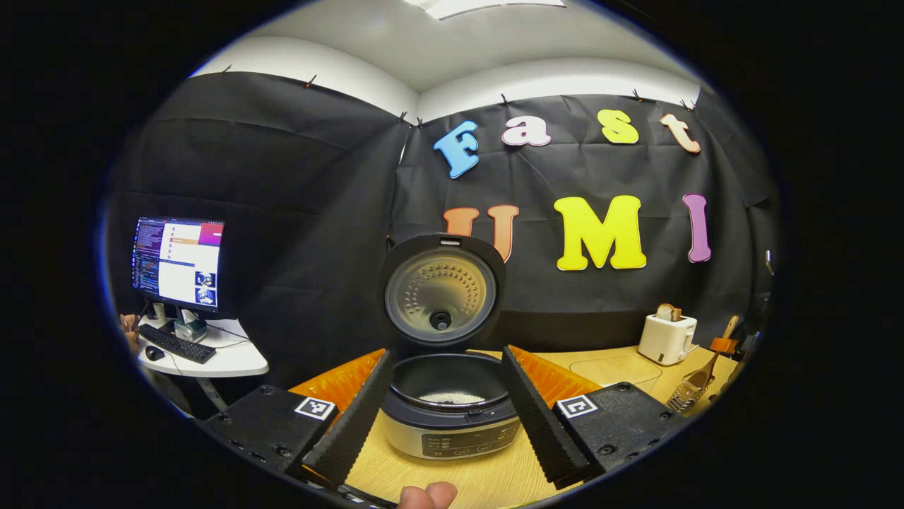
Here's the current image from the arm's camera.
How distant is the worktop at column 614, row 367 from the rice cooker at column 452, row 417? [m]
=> approx. 0.583 m
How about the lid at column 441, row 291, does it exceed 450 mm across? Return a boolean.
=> false
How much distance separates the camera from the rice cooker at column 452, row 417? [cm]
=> approx. 17.1 cm
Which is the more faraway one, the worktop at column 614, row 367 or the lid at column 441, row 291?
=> the worktop
